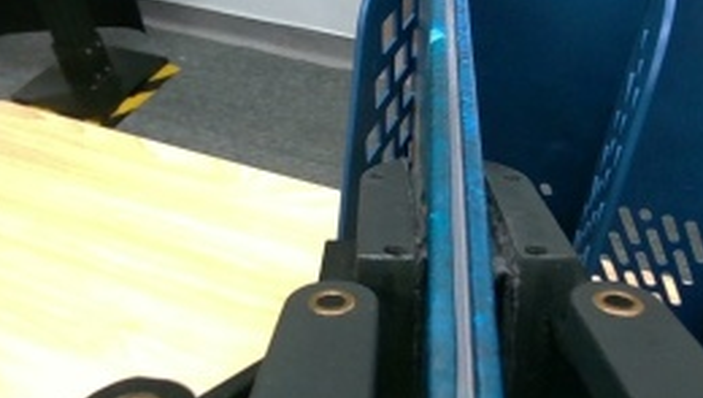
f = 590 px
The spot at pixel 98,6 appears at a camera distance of 1.52 m.
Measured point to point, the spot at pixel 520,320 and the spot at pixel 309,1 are 1.63 m apart.
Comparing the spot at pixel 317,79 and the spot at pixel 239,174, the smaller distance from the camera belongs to the spot at pixel 239,174.
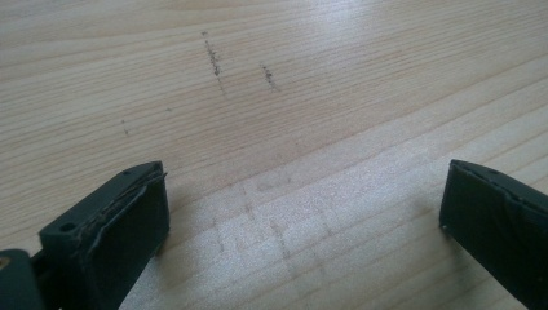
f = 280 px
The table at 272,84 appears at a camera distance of 0.12 m.
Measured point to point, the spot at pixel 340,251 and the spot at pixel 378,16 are 0.12 m apart.
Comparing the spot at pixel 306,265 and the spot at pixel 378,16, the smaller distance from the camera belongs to the spot at pixel 306,265.
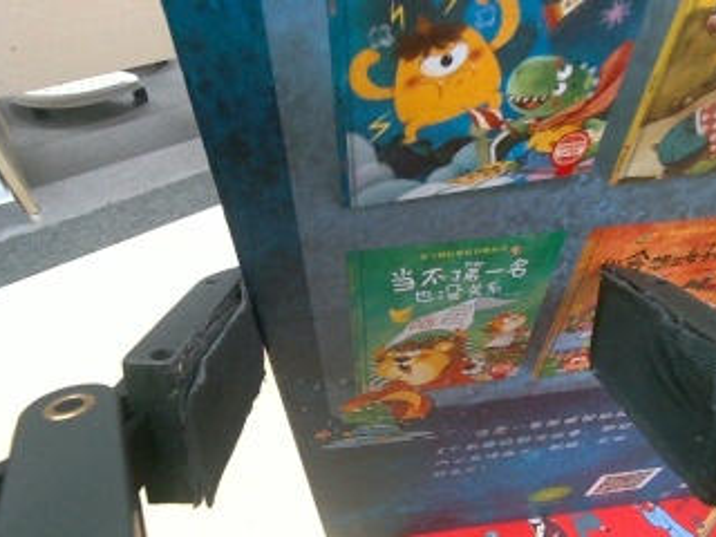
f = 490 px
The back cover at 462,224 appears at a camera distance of 0.08 m.
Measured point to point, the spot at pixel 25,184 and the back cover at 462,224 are 1.59 m apart.
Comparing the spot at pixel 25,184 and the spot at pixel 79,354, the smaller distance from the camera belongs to the spot at pixel 79,354.
